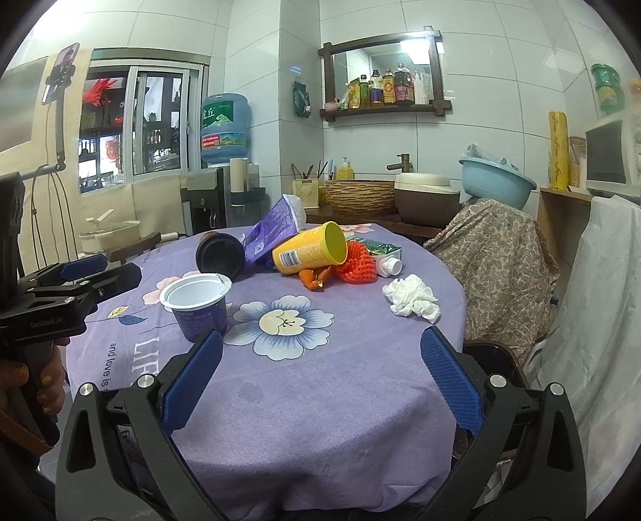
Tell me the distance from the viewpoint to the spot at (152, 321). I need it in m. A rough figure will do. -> 0.30 m
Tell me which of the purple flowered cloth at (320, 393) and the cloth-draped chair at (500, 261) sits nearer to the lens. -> The purple flowered cloth
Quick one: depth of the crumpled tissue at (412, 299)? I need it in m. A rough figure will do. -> 0.30 m
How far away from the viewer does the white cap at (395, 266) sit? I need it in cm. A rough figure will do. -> 41 cm
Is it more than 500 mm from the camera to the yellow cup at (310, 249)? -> No
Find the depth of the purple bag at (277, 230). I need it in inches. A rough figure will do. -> 17 in
